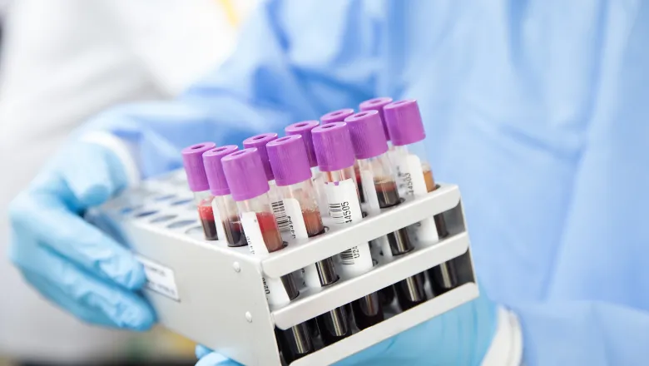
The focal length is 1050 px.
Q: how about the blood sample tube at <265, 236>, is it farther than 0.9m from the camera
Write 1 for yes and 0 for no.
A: 0
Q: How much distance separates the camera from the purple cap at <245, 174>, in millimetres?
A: 401
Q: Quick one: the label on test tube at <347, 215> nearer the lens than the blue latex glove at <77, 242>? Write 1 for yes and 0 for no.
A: 1
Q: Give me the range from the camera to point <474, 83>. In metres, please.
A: 0.532
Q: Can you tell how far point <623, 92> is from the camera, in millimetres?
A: 477
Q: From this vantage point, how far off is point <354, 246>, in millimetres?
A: 407
